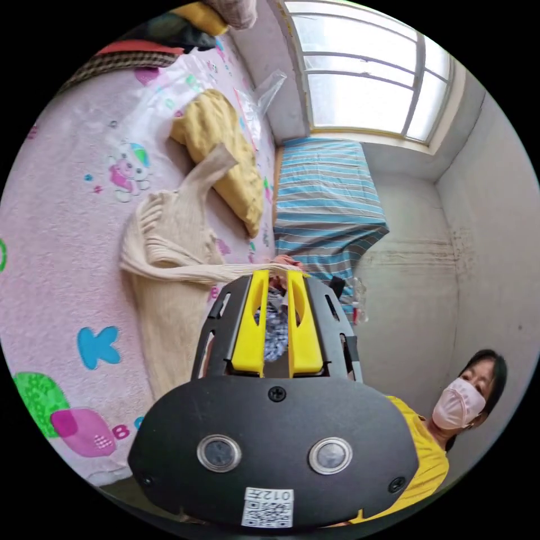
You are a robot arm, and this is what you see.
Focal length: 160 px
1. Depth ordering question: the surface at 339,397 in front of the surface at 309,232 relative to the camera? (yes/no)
yes
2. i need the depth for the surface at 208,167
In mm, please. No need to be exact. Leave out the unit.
392
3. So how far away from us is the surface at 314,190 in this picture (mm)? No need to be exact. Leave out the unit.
1306
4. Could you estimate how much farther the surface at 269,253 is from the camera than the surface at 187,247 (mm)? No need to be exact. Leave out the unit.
889
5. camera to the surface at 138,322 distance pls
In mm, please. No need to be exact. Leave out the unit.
247
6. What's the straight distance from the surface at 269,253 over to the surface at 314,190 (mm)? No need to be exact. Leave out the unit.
724
